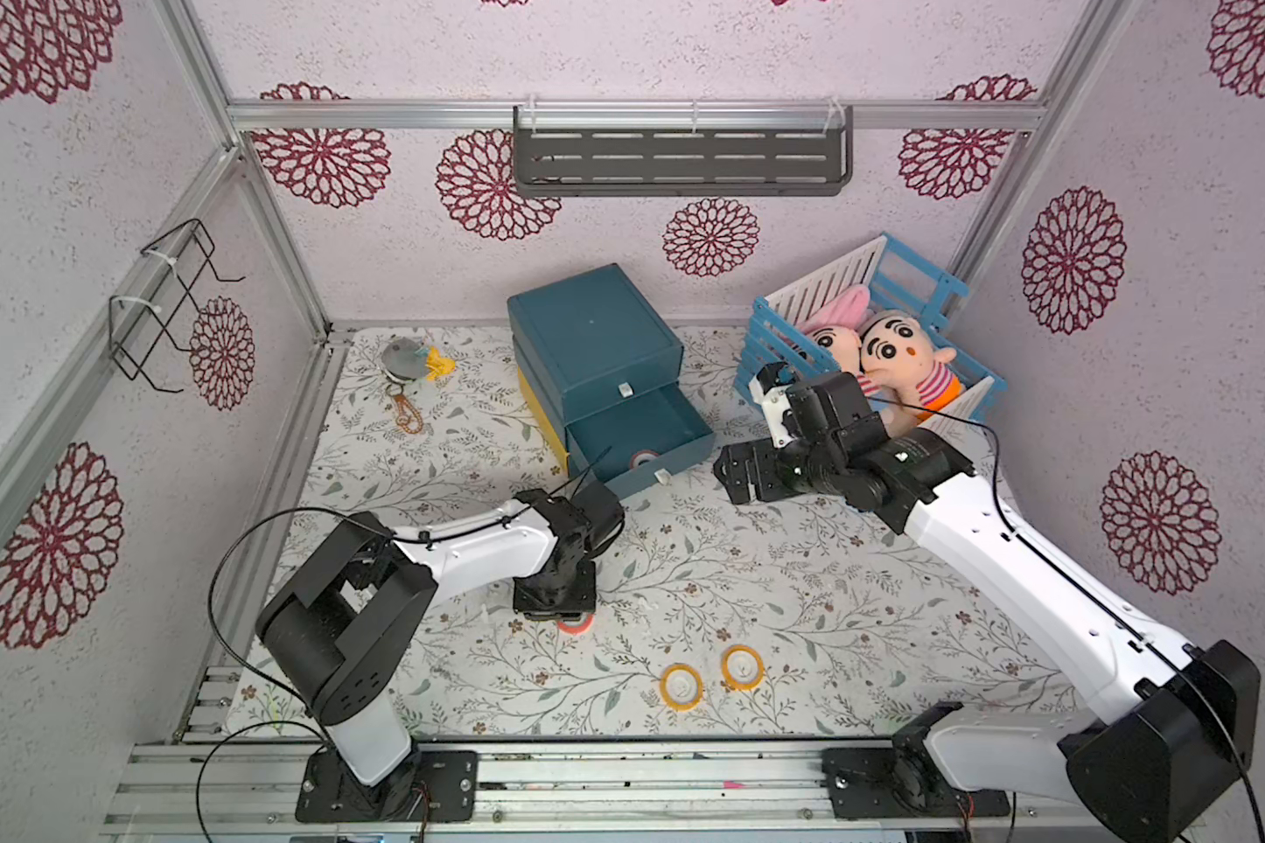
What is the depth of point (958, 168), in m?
1.053
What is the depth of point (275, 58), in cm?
90.4
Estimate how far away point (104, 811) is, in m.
0.742
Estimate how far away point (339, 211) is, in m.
1.088
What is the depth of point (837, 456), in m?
0.582
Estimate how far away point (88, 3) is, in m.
0.714
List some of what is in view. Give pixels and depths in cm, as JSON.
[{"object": "aluminium base rail", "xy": [525, 787], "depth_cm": 76.8}, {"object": "grey plush duck toy", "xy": [402, 358], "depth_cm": 110.9}]
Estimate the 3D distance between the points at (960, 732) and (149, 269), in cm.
102.2
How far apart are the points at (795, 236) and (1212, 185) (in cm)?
54.7
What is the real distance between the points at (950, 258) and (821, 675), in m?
0.780
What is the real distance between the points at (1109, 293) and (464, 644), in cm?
97.8
